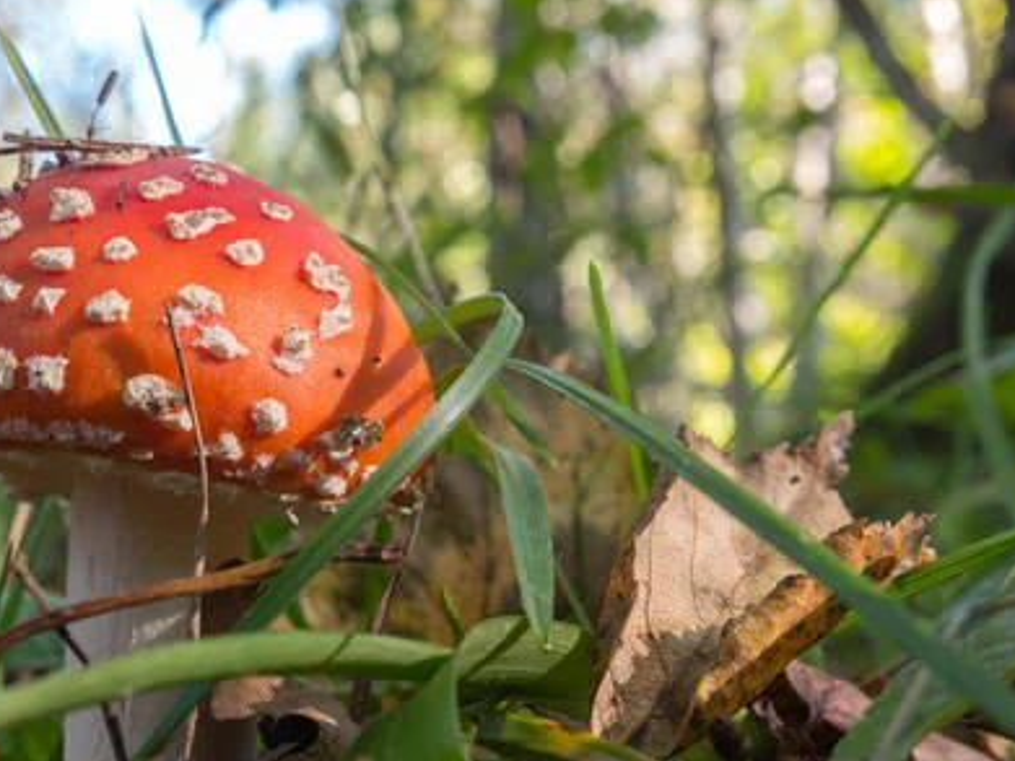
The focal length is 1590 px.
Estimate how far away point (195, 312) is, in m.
0.230
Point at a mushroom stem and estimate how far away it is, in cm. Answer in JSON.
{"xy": [221, 751], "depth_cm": 24.8}
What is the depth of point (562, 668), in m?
0.219
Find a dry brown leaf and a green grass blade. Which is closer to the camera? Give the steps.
Dry brown leaf: pixel (725, 590), depth: about 23.0 cm
Green grass blade: pixel (330, 544), depth: about 18.5 cm
Depths: 18.5 < 23.0
Closer to the camera: green grass blade
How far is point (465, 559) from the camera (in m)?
0.294
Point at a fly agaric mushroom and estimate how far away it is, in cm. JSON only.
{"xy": [120, 416], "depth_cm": 22.8}
